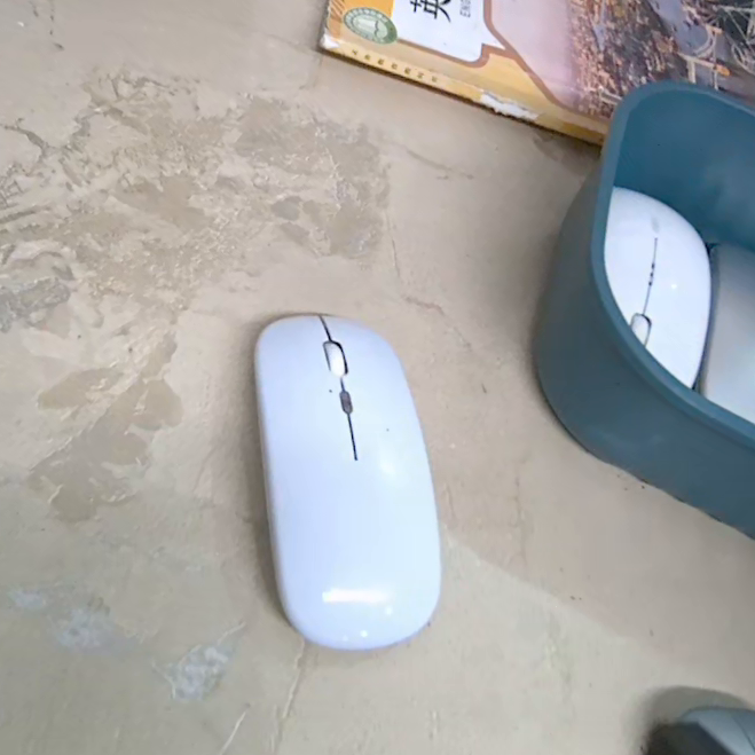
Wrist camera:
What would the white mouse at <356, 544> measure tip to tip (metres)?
0.107 m
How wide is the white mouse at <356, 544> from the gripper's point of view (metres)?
0.054 m
